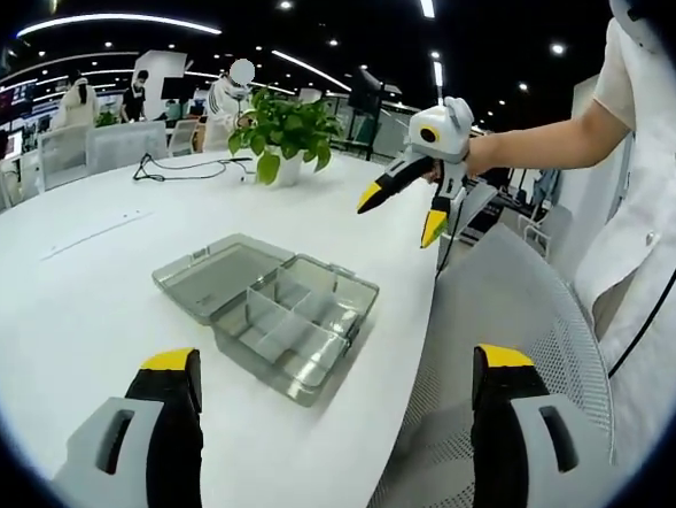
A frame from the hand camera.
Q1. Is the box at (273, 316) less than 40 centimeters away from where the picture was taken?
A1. Yes.

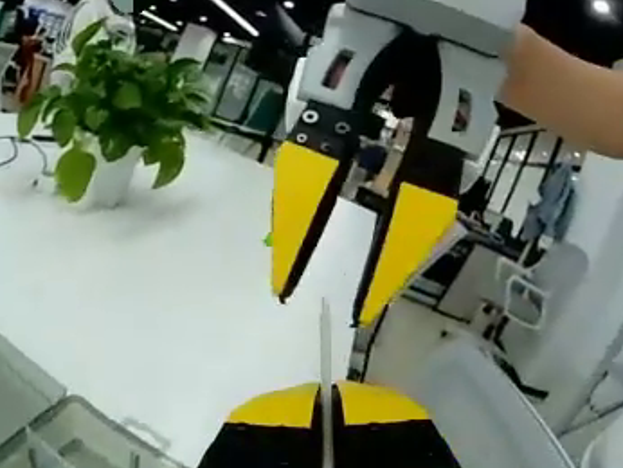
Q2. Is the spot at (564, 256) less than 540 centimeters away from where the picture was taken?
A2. Yes.

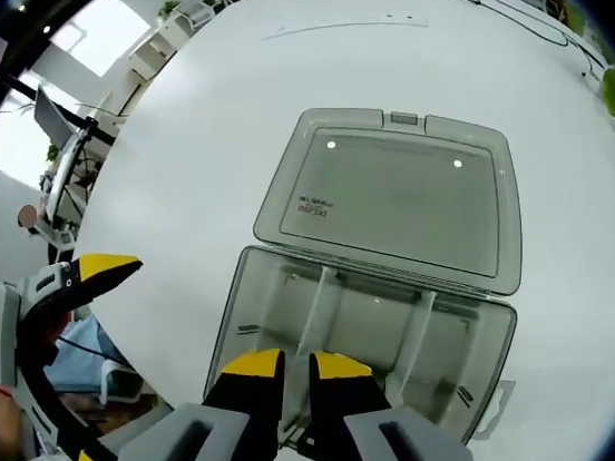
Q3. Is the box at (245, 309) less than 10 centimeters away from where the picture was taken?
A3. No.

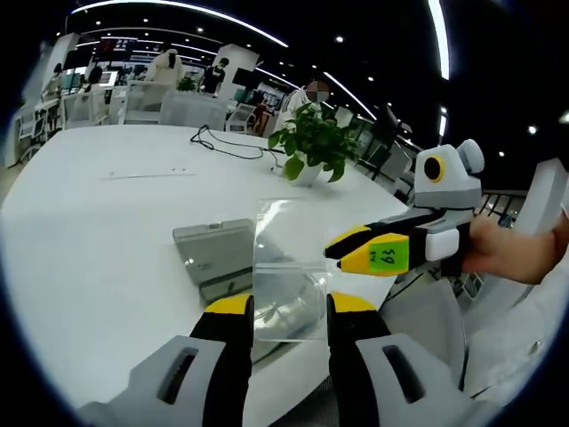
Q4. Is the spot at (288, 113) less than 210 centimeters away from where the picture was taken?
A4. Yes.

